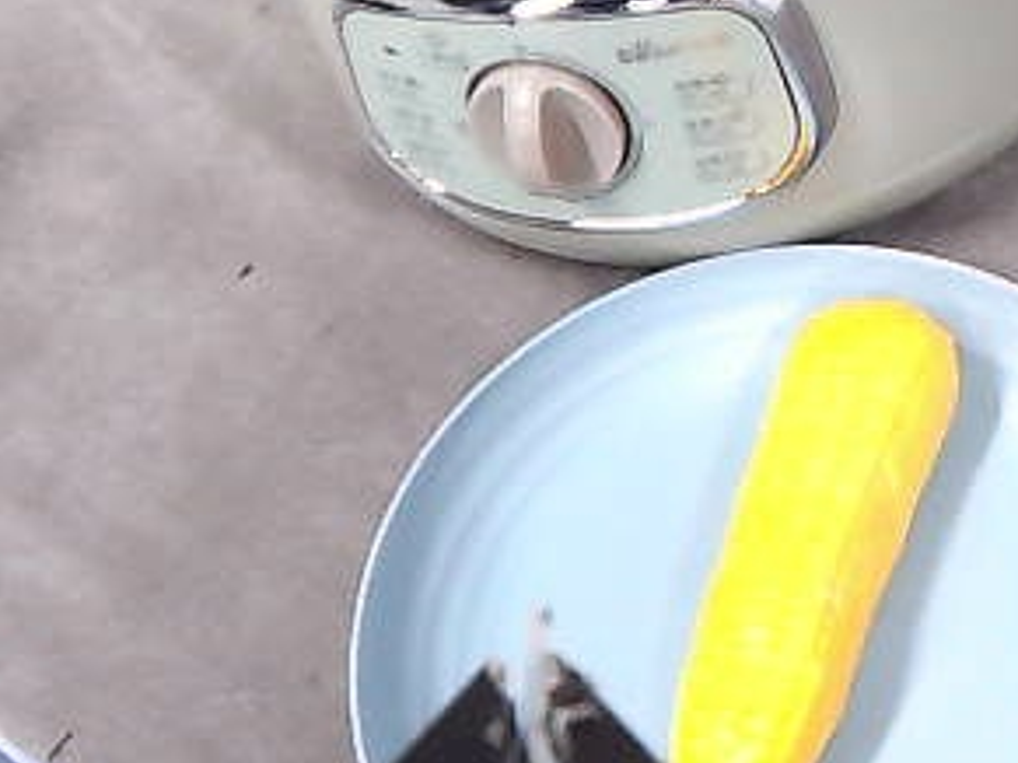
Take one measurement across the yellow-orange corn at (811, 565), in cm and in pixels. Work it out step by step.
Actual span ≈ 3.6 cm
Edge pixels: (726, 536), (881, 590)
Apparent span = √((881 − 726)² + (590 − 536)²) = 164 px
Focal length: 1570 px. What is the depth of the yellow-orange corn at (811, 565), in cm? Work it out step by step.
Distance from the camera = focal length × actual span ÷ apparent span = 1570 × 3.6 ÷ 164 = 34.5 cm
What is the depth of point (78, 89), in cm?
57.5
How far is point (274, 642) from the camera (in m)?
0.416
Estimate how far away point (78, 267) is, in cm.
52.1
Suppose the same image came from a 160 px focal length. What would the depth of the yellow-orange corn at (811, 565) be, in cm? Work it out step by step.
Distance from the camera = focal length × actual span ÷ apparent span = 160 × 3.6 ÷ 164 = 3.5 cm
